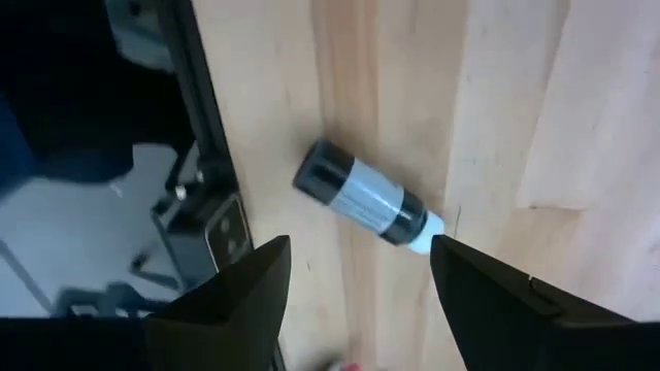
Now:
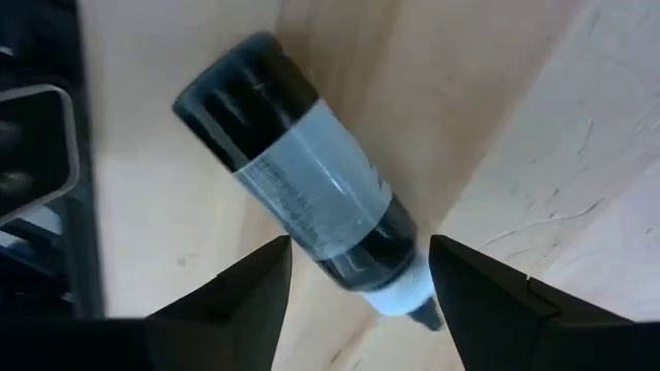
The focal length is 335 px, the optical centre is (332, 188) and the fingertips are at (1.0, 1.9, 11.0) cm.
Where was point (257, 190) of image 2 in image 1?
[342, 210]
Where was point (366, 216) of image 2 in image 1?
[392, 208]
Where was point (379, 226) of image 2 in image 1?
[401, 211]
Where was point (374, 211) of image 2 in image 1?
[396, 204]
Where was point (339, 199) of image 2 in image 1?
[379, 201]
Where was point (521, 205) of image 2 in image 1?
[483, 167]
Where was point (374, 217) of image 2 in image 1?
[397, 207]
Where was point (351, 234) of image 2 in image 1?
[389, 218]
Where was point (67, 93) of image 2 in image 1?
[237, 196]
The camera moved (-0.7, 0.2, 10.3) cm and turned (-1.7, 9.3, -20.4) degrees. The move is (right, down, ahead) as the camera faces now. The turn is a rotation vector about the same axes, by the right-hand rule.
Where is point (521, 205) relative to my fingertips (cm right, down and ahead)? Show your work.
In image 1: (483, 167)
Lens distortion: small
Without the rotation = (483, 167) rotated by (1.7, -9.3, 20.4) degrees = (422, 200)
Disparity in x = 422 - 521 = -99 px
Pixels from centre = 422 - 332 = 90 px
Depth = (focal length * move right - pixels from centre * move ahead) / disparity = (335 * (-0.7) - 90 * 10.3) / (-99) = (-234.5 - 927) / (-99) = -1161.5 / (-99) = 11.7 cm
Right of the camera = (x - centre x) * depth / focal length = (521 - 332) * 11.7 / 335 = 6.6 cm
Down from the camera = (y - centre y) * depth / focal length = (205 - 188) * 11.7 / 335 = 0.6 cm
Offset = (right, down, depth) - fingertips = (6.6, 0.6, 11.7) - (1.0, 1.9, 11.0) = (5.6, -1.3, 0.7) cm
Would the fingertips close on that exact spot? no
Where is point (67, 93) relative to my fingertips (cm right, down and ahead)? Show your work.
In image 1: (237, 196)
Lens distortion: small
Without the rotation = (237, 196) rotated by (1.7, -9.3, 20.4) degrees = (181, 141)
Disparity in x = 181 - 67 = 114 px
Pixels from centre = 181 - 332 = -151 px
Depth = (focal length * move right - pixels from centre * move ahead) / disparity = (335 * (-0.7) - (-151) * 10.3) / 114 = (-234.5 - (-1555.3)) / 114 = 1320.8 / 114 = 11.6 cm
Right of the camera ~ -9.3 cm
Down from the camera ~ -3.4 cm
Offset = (right, down, depth) - fingertips = (-9.3, -3.4, 11.6) - (1.0, 1.9, 11.0) = (-10.3, -5.3, 0.6) cm
Would the fingertips close on that exact spot? no
